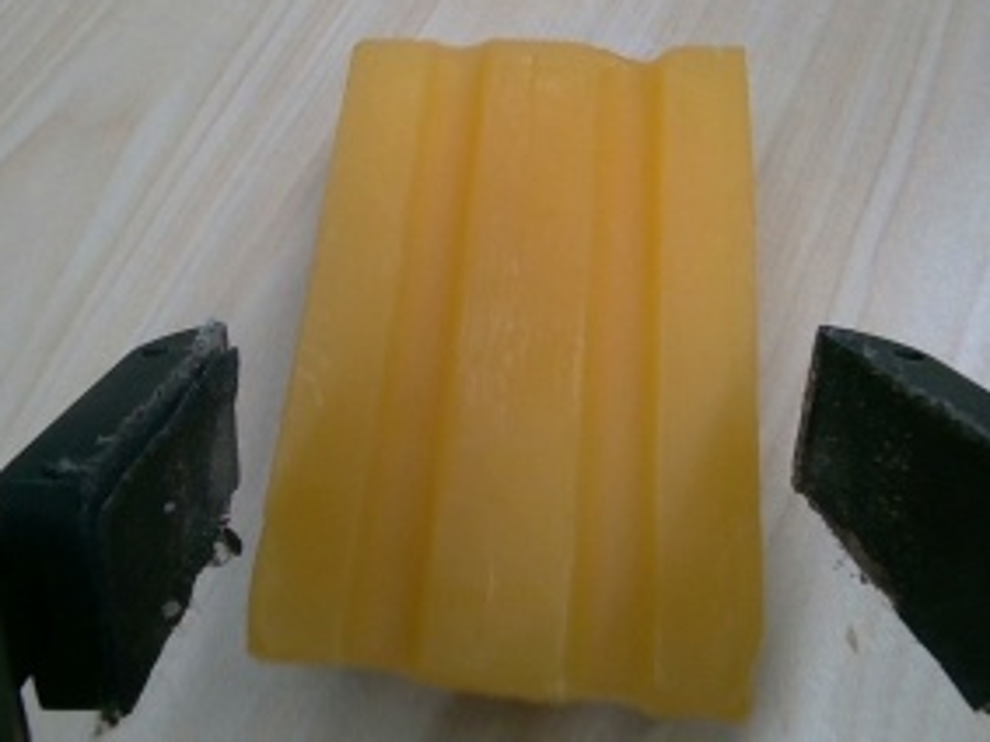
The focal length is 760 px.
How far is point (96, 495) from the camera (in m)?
0.064
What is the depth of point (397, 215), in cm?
12.4
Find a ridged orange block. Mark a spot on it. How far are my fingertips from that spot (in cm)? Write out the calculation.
Where the fingertips would meet: pixel (516, 372), depth ≈ 11.4 cm
Ridged orange block: pixel (522, 376), depth ≈ 11.3 cm
Forward = object depth − fingertip depth = 11.3 − 11.4 = -0.1 cm
Right of the fingertips ≈ 0.1 cm
Down from the fingertips ≈ 0.0 cm
Distance = √(forward² + right² + down²) = √((-0.1)² + 0.1² + 0.0²) = 0.1 cm
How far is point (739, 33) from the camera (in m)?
0.169
